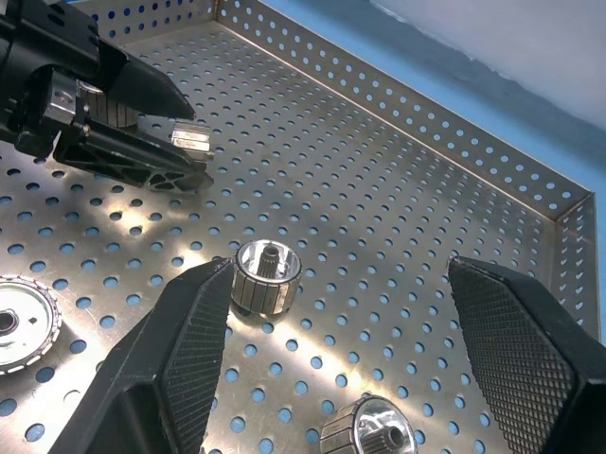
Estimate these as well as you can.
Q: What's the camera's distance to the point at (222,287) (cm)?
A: 9.3 cm.
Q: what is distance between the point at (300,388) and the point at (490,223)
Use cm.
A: 22.9 cm.
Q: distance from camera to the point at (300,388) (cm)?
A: 18.4 cm.
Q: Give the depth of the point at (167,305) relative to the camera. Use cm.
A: 7.3 cm.
